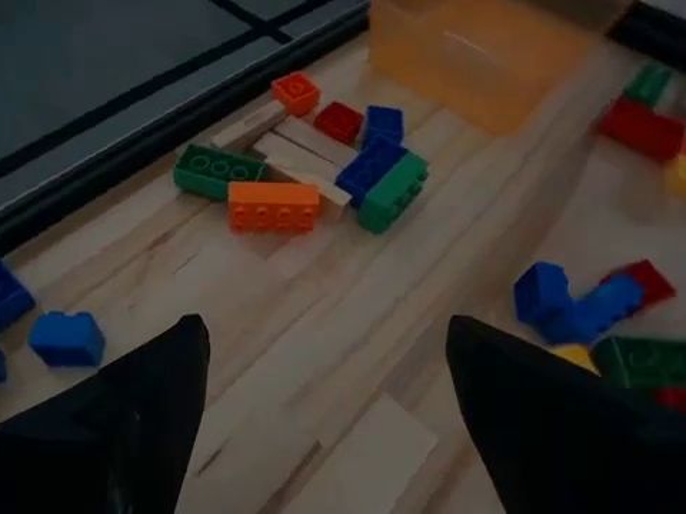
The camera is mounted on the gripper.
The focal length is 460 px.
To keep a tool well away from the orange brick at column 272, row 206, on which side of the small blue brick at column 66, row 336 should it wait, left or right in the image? Left
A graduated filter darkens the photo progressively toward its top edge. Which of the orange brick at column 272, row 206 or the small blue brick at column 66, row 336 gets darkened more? The orange brick
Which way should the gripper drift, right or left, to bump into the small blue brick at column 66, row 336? Left
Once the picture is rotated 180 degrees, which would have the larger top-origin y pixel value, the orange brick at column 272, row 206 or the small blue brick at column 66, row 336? The orange brick
